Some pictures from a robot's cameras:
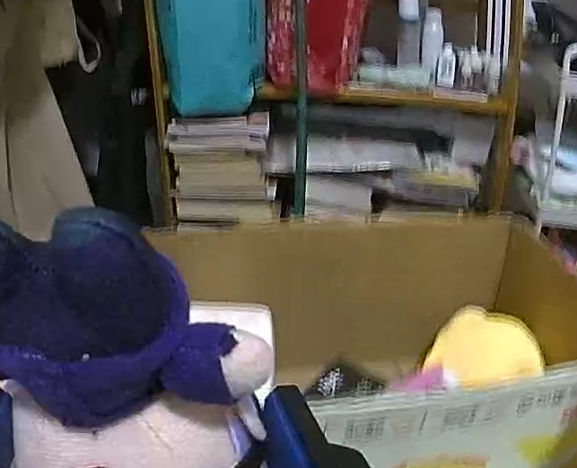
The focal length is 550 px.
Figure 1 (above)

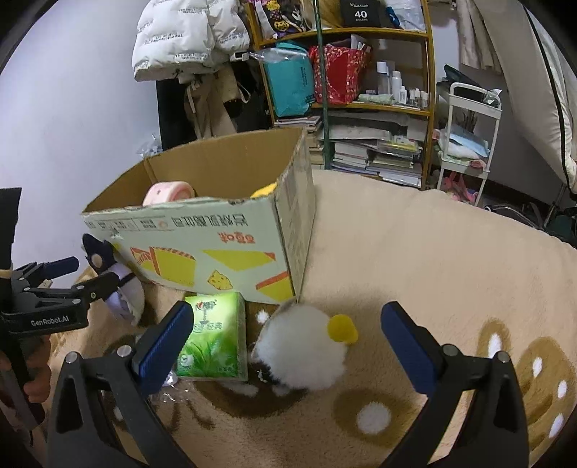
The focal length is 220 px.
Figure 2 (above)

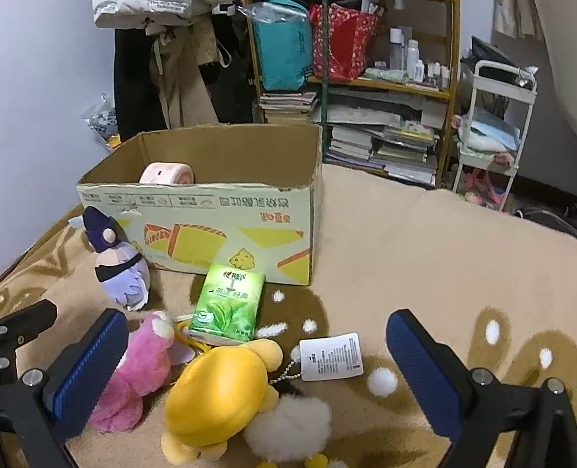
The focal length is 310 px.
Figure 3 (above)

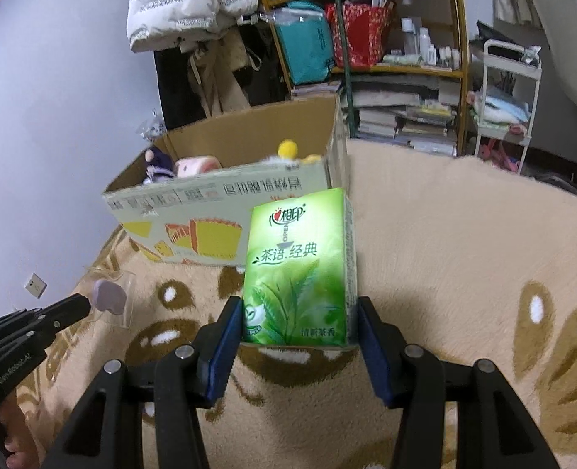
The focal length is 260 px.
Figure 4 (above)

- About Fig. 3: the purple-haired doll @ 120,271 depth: 25.5 centimeters
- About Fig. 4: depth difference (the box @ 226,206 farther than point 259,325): 8.2 centimeters
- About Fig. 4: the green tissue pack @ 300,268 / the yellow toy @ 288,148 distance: 12.7 centimeters
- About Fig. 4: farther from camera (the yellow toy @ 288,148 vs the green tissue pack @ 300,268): the yellow toy
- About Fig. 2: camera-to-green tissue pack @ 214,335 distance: 15.2 centimeters
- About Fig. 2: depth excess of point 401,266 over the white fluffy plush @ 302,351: 8.1 centimeters
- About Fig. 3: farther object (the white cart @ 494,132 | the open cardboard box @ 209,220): the white cart
